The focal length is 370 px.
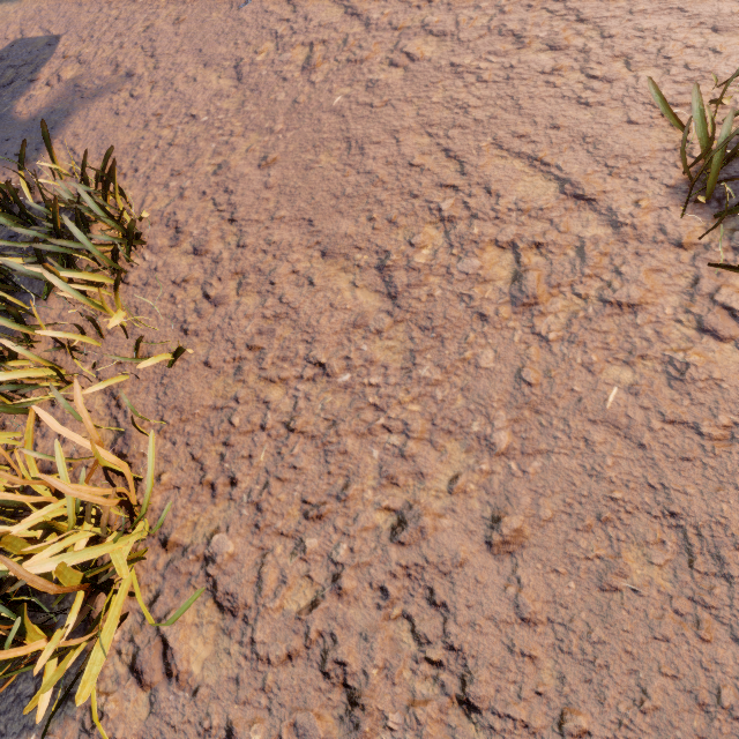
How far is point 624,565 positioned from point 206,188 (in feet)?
19.2

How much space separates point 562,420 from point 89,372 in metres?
4.54

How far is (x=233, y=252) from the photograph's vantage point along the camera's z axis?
4.28 meters

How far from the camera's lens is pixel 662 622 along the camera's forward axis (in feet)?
7.45

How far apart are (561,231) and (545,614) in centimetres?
316

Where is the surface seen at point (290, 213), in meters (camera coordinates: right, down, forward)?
(-0.93, -1.84, 4.35)

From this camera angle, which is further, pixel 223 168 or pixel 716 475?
pixel 223 168

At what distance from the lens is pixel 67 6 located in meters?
8.50

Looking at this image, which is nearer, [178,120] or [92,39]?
[178,120]

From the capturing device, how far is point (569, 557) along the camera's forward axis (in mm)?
2473

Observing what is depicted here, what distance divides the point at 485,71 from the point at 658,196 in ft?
9.06

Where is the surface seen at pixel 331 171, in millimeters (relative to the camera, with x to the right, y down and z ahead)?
(-457, -2410, 4496)

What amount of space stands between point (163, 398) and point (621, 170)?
502 cm

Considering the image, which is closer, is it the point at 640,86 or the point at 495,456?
the point at 495,456

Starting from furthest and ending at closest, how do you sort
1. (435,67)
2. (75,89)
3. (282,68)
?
(75,89) → (282,68) → (435,67)

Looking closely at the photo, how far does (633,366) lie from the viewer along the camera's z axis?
2859mm

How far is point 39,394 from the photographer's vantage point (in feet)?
13.0

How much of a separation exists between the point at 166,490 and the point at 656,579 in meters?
3.69

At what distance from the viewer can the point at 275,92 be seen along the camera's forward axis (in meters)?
5.46

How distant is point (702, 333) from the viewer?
2859 mm

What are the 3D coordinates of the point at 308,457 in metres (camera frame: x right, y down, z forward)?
(-0.50, 0.73, 3.07)

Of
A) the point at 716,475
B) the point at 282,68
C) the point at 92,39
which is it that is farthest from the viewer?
the point at 92,39

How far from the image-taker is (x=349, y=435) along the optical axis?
308cm
